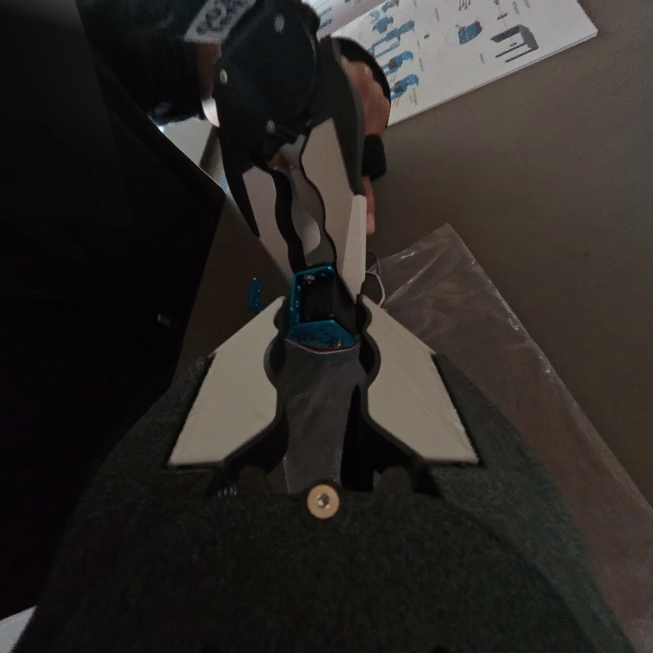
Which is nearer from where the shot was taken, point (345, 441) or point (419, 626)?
point (419, 626)

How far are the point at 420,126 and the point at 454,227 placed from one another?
0.387ft

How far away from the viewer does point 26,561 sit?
0.180 meters

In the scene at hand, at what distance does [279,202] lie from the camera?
17.6 centimetres

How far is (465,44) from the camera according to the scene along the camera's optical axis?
0.842ft

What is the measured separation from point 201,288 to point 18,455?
184 millimetres

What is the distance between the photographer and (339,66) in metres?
0.135

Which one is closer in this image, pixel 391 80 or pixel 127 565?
pixel 127 565

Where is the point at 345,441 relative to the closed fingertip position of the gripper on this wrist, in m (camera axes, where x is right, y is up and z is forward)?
(0.013, -0.091, 0.029)

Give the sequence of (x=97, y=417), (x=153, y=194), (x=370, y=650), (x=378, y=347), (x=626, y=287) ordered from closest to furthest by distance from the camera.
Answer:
(x=370, y=650)
(x=378, y=347)
(x=626, y=287)
(x=97, y=417)
(x=153, y=194)

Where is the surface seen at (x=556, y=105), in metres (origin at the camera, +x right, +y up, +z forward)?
(0.169, 0.162, 0.201)

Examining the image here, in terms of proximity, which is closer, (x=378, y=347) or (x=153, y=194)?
(x=378, y=347)

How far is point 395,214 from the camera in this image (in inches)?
8.92

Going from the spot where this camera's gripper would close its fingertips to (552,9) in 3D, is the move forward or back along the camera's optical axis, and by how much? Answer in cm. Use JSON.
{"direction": "forward", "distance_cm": 7.7}

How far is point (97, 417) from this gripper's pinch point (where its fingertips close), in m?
0.206

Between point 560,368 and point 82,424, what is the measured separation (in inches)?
12.51

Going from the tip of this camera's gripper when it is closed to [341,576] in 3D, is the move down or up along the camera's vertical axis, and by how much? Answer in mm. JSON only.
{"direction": "down", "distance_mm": 54}

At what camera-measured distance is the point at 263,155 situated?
17.2 cm

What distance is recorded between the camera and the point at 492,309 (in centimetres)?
17.2

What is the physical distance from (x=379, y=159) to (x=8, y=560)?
1.118 feet

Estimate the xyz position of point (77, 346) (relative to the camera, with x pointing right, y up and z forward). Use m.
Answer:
(-0.184, -0.015, 0.203)

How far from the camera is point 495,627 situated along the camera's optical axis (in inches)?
1.50

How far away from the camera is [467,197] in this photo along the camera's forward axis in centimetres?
20.5

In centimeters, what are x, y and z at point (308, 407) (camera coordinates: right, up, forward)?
(-1.3, -5.9, 20.0)

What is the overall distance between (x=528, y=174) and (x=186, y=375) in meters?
0.246

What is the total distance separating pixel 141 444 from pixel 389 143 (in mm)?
295

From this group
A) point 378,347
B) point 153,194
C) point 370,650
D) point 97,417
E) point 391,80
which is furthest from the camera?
point 391,80
